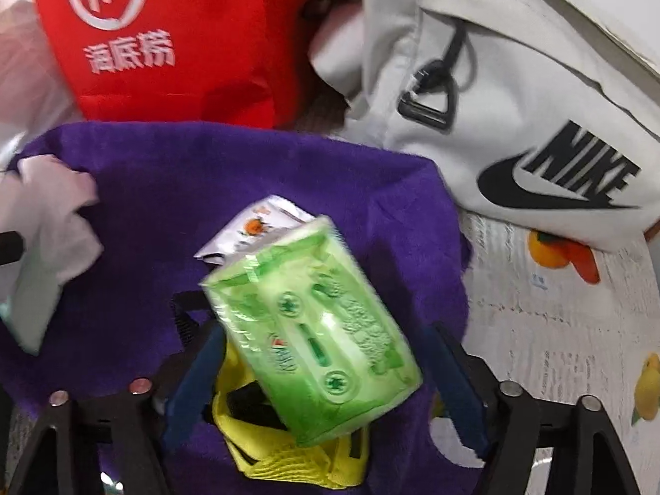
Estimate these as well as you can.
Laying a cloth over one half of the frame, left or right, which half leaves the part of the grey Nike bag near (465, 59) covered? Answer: Right
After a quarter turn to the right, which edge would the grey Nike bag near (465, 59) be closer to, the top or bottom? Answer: Bottom
